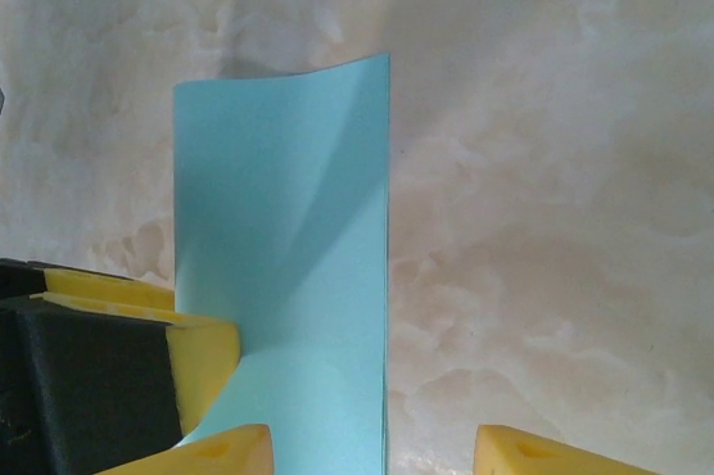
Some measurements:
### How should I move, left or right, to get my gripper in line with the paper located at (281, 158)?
left

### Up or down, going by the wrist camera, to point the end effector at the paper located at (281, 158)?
up

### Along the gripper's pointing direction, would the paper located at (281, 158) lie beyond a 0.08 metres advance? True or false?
true

